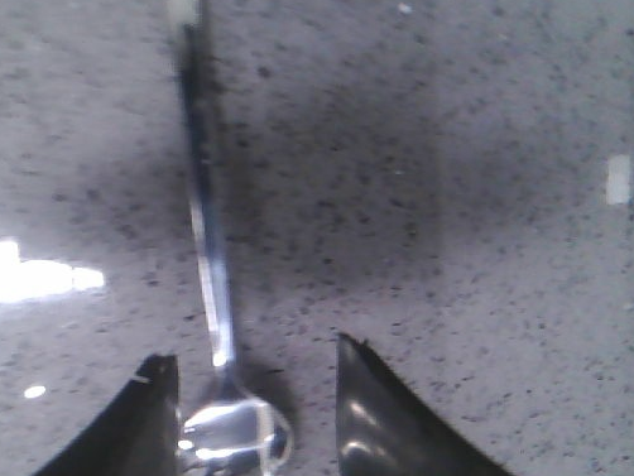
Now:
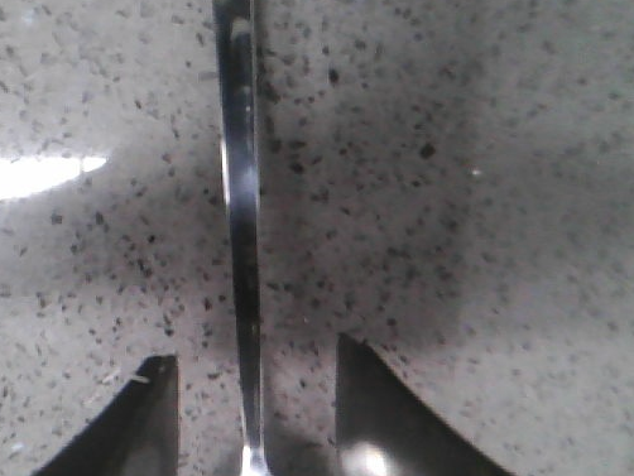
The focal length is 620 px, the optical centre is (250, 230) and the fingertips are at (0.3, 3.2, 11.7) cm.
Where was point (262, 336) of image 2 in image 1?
[225, 280]
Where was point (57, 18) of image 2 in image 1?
[57, 45]
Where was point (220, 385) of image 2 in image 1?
[195, 325]
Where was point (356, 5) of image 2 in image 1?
[275, 19]
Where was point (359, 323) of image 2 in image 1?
[303, 264]
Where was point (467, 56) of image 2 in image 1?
[362, 50]
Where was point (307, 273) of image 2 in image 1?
[256, 226]
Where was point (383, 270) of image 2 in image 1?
[316, 219]
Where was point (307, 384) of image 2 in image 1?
[266, 318]
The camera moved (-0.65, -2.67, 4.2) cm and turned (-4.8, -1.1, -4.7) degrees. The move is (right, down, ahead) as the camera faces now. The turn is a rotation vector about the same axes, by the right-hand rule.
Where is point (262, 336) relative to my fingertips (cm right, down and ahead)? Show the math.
Same point in image 1: (225, 280)
Lens distortion: small
With the camera's turn undone = (225, 280) rotated by (4.8, 1.1, 4.7) degrees = (235, 226)
Disparity in y = 226 - 336 = -110 px
Pixels from centre = 226 - 230 = -4 px
Depth = (focal length * move down - pixels from centre * move ahead) / disparity = (620 * (-2.67) - (-4) * 4.2) / (-110) = (-1655.4 - (-16.8)) / (-110) = -1638.6 / (-110) = 14.9 cm
Right of the camera = (x - centre x) * depth / focal length = (262 - 250) * 14.9 / 620 = 0.3 cm
Down from the camera = (y - centre y) * depth / focal length = (336 - 230) * 14.9 / 620 = 2.5 cm
Offset = (right, down, depth) - fingertips = (0.3, 2.5, 14.9) - (0.3, 3.2, 11.7) = (0.0, -0.7, 3.2) cm
If I closed now, would that point be between the fingertips? no
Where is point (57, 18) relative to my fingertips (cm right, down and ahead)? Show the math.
Same point in image 1: (57, 45)
Lens distortion: small
With the camera's turn undone = (57, 45) rotated by (4.8, 1.1, 4.7) degrees = (83, -27)
Disparity in y = -27 - 18 = -45 px
Pixels from centre = -27 - 230 = -257 px
Depth = (focal length * move down - pixels from centre * move ahead) / disparity = (620 * (-2.67) - (-257) * 4.2) / (-45) = (-1655.4 - (-1079.4)) / (-45) = -576 / (-45) = 12.8 cm
Right of the camera = (x - centre x) * depth / focal length = (57 - 250) * 12.8 / 620 = -4.0 cm
Down from the camera = (y - centre y) * depth / focal length = (18 - 230) * 12.8 / 620 = -4.4 cm
Offset = (right, down, depth) - fingertips = (-4.0, -4.4, 12.8) - (0.3, 3.2, 11.7) = (-4.3, -7.6, 1.1) cm
If I closed now, would that point be between the fingertips? no
